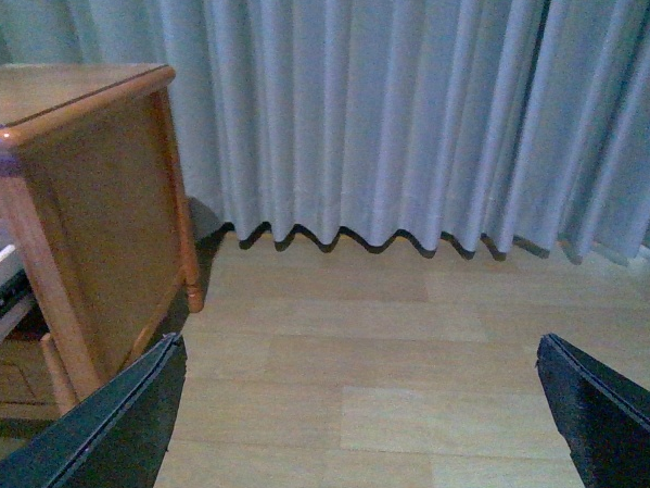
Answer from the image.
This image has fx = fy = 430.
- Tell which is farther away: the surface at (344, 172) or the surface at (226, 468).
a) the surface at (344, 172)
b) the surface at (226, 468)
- a
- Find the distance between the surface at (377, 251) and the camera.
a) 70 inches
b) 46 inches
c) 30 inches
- b
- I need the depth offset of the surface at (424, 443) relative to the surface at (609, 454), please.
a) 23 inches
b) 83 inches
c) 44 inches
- a
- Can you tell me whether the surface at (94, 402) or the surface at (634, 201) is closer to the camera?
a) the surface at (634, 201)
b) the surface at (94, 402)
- b
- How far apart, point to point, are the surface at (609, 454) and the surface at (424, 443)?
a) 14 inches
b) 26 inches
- b
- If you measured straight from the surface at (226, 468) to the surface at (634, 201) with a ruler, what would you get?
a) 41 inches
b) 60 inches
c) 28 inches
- a
